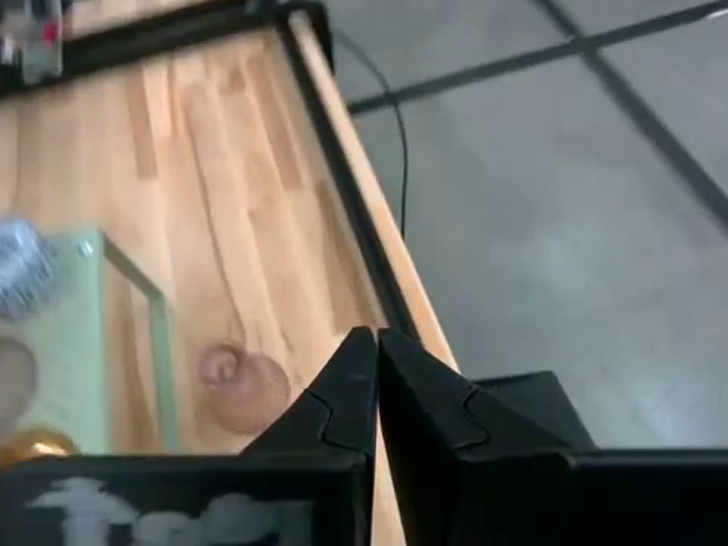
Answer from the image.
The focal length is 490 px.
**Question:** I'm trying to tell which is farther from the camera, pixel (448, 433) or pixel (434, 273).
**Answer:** pixel (434, 273)

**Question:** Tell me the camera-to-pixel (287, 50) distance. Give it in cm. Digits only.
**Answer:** 63.9

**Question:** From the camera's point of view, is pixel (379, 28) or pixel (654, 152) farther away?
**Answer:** pixel (379, 28)

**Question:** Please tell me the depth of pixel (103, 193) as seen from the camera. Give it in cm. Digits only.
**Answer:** 54.1

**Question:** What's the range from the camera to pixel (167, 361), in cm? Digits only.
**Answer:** 44.3

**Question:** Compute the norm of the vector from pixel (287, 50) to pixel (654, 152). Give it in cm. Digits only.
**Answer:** 147.9

